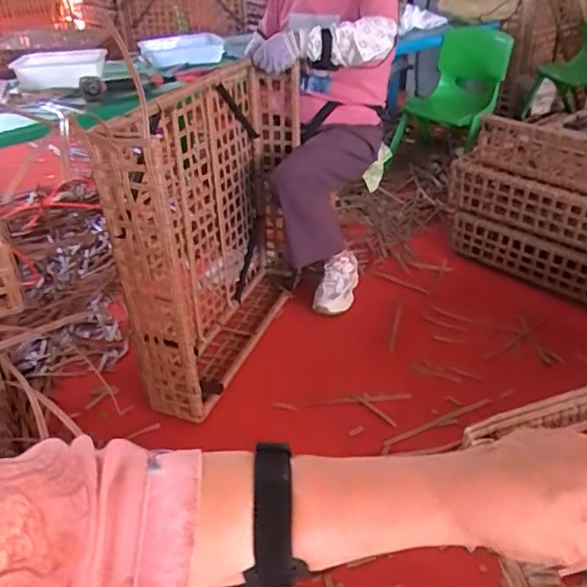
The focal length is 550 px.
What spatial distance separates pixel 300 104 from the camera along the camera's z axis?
151.6cm

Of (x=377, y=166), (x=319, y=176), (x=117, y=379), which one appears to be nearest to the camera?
(x=117, y=379)

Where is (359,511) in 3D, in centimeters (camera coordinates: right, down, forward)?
(3.6, 12.0, 30.5)

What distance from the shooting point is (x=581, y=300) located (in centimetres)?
156.4

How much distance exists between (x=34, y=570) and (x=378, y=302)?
53.73 inches

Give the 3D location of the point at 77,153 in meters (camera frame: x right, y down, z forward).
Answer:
(-0.903, -0.584, 2.309)

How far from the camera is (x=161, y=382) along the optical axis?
4.029 ft

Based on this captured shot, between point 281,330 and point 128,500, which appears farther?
point 281,330

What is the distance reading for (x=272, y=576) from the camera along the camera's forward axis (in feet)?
1.009

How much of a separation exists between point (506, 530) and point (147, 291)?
2.847ft

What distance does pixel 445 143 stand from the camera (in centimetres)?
262.2

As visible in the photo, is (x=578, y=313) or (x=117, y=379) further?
(x=578, y=313)

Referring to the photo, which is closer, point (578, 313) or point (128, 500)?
point (128, 500)

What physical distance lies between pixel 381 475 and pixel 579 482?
10.5 cm

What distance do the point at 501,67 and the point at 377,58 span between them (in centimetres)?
111.4

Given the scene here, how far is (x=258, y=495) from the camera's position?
1.028ft

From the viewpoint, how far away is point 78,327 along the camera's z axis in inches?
57.07

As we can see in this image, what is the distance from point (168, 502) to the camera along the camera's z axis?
0.298 metres

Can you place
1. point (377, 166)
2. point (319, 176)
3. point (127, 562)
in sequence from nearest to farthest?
point (127, 562) < point (319, 176) < point (377, 166)

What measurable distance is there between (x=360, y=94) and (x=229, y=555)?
4.678ft

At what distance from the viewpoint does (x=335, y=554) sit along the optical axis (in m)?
0.302

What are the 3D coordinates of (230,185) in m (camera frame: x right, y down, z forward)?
(-0.165, -0.284, 1.450)

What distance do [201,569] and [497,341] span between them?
131.6 cm
